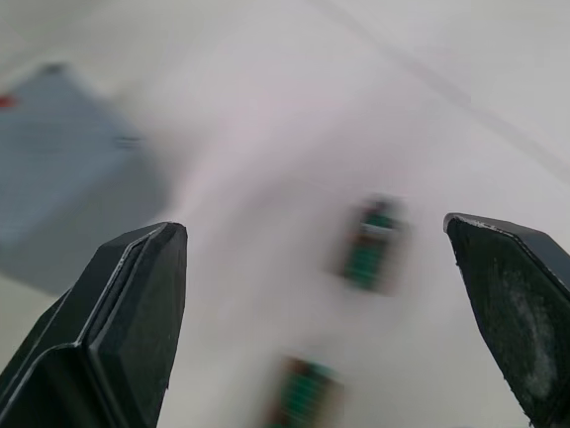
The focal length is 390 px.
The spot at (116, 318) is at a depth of 0.061 m.
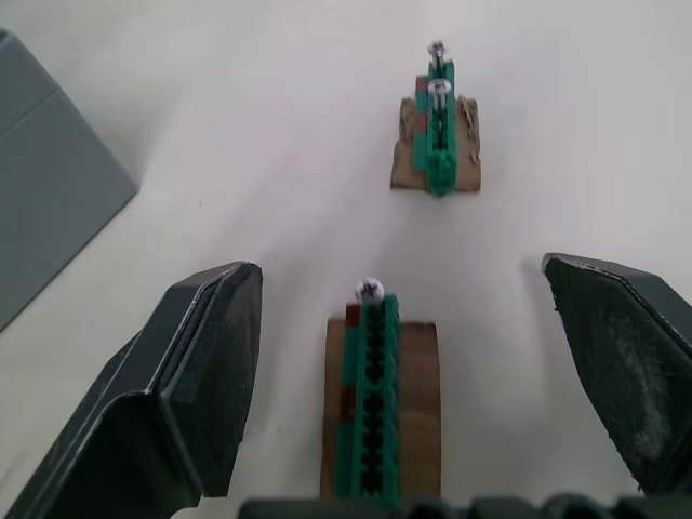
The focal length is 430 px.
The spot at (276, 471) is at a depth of 0.090 m.
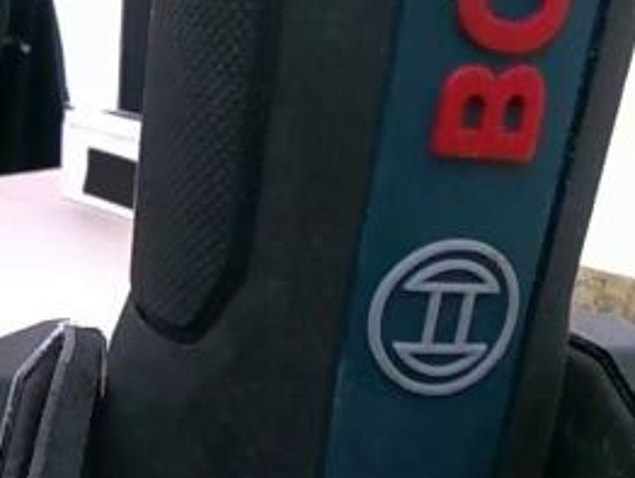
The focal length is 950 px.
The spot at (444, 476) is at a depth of 0.070 m.
